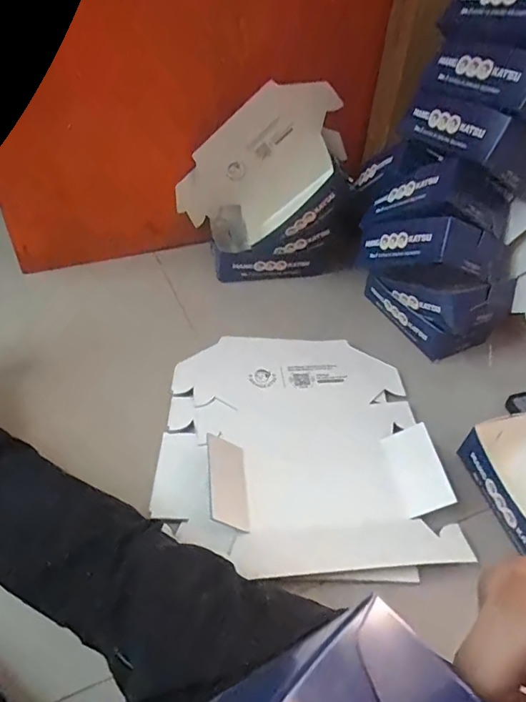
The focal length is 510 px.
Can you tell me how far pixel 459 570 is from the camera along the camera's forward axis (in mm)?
525

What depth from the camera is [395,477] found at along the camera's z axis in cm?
61.5

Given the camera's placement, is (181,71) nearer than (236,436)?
No

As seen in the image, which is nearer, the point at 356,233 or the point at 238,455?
the point at 238,455

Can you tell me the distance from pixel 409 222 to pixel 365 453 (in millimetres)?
328

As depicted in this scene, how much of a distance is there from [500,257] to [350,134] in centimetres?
40.7

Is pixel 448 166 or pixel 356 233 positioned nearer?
pixel 448 166

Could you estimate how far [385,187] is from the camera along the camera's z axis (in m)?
0.782

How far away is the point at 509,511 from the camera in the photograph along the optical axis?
55.4 centimetres

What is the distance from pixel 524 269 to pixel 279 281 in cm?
37.9

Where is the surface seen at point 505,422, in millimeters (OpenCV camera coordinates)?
(304, 89, 644)

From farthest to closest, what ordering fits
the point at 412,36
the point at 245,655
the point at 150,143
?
the point at 150,143 → the point at 412,36 → the point at 245,655

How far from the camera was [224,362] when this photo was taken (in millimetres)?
733

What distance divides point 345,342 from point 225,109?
1.498 feet

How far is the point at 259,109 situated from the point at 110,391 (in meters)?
0.495

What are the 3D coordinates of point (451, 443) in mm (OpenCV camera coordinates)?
(242, 119, 661)

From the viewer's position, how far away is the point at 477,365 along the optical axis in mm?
774

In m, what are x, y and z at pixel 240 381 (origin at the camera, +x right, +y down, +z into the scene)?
(-0.031, 0.042, 0.711)

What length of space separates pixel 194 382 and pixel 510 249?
18.74 inches

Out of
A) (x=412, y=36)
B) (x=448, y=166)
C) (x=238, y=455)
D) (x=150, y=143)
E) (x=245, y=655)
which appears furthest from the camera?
(x=150, y=143)

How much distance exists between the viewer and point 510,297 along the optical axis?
73.9 centimetres

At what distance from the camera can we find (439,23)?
73.8 centimetres

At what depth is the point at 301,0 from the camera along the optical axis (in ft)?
3.212
